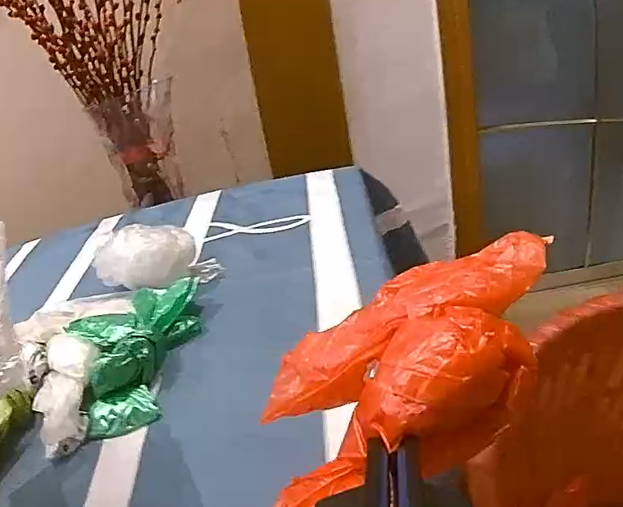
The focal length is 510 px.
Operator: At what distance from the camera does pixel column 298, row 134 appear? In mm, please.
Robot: It's roughly 972 mm from the lens.
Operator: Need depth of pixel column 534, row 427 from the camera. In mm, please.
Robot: The depth is 279 mm.
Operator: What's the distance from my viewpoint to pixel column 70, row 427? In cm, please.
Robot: Estimated at 25.0 cm.
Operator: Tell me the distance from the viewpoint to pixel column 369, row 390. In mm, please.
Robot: Roughly 116 mm.
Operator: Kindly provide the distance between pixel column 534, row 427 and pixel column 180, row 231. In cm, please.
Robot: About 29.5 cm, straight-line.
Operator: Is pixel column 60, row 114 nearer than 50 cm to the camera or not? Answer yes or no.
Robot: no
